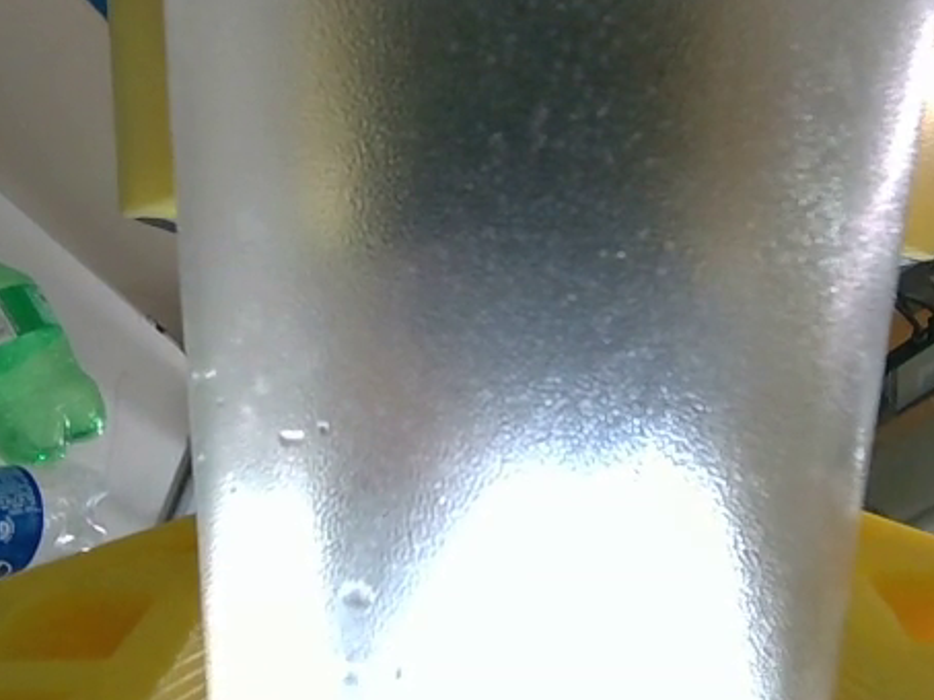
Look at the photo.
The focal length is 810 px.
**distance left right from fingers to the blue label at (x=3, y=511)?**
9.6 inches to the left.

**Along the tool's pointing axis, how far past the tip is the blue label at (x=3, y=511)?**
Roughly 8.8 inches.

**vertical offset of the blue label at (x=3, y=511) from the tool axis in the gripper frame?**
8.7 inches down.

